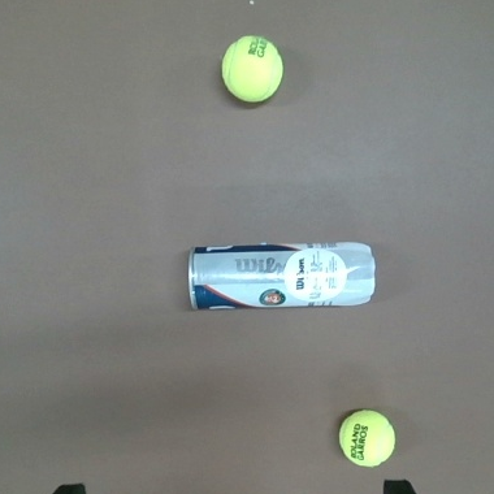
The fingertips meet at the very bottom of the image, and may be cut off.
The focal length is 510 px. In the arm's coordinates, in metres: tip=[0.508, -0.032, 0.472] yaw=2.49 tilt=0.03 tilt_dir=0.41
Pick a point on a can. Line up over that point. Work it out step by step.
Can: at (264, 274)
Going straight down, the gripper lands at: (261, 306)
Gap right in the image ≈ 0.004 m
Gap up in the image ≈ 0.039 m
Image right, in the arm's axes = (cos(yaw), sin(yaw)) = (cos(2.49), sin(2.49)) = (-0.795, 0.606)
Image up, in the arm's axes = (-sin(yaw), cos(yaw)) = (-0.606, -0.795)
Move = gap right × image right + gap up × image up = 0.004 × (-0.795, 0.606) + 0.039 × (-0.606, -0.795) = (-0.027, -0.029) m
Goal = tip + move = (0.508, -0.032) + (-0.027, -0.029) = (0.481, -0.061) m
Length of the move = √((-0.027)² + (-0.029)²) = 0.040 m
Lined up before the move (within 0.02 m)? 0.040 ≥ 0.02, so no
